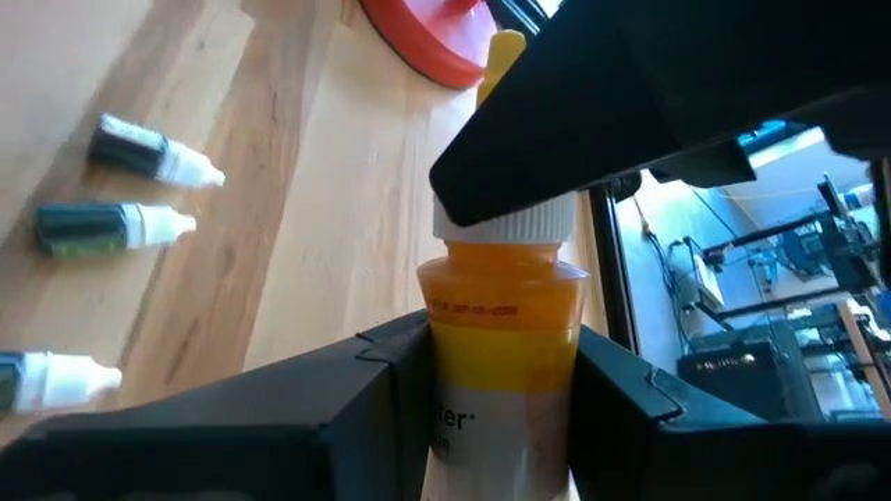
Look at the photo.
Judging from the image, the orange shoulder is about 3cm long.
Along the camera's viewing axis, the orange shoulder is 8cm out.
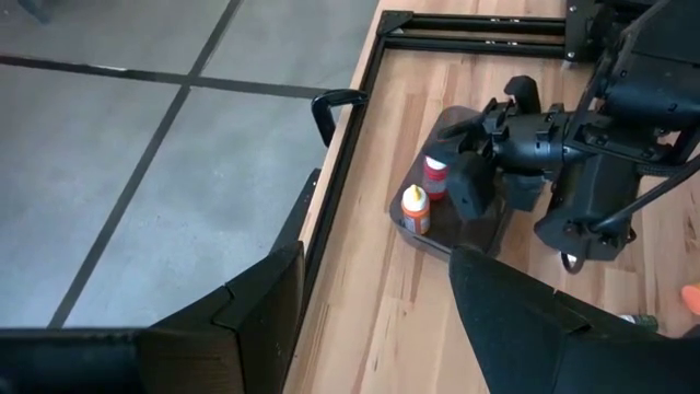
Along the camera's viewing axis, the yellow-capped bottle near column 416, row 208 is 44cm out.
